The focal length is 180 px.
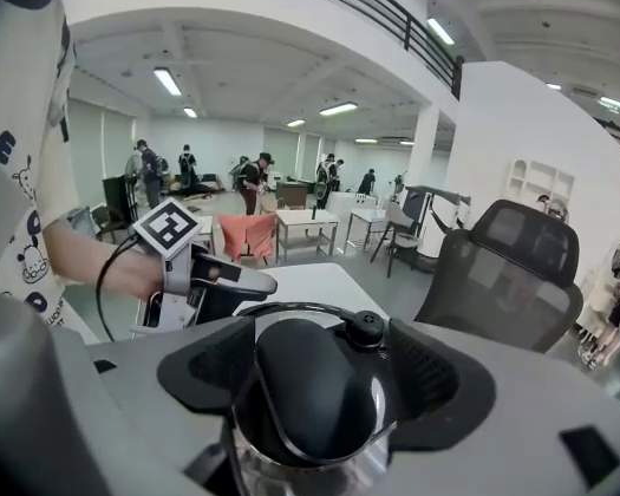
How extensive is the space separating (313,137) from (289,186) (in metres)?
1.97

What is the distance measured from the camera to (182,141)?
4.41 m

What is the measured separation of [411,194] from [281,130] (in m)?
4.79

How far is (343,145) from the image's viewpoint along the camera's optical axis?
16.801 ft

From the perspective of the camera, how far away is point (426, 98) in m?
1.76

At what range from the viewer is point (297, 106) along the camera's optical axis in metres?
3.83

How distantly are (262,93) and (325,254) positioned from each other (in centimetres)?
368.0

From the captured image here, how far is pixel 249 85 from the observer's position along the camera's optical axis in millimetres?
2656

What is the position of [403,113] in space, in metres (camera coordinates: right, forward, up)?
(1.917, 2.823, 2.758)

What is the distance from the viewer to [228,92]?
295.1 centimetres

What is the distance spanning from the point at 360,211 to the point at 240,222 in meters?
1.76

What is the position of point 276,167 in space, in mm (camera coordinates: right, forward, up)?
(-1109, 5457, 2630)

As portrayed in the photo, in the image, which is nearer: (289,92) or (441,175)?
(289,92)

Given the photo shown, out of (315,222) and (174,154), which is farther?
(174,154)

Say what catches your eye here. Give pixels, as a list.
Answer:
- black lid handle [299,392]
- small black valve [366,327]

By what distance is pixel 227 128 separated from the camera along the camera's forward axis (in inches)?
187.29

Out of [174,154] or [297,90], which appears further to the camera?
[174,154]

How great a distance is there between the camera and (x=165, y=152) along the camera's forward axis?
4.35 metres
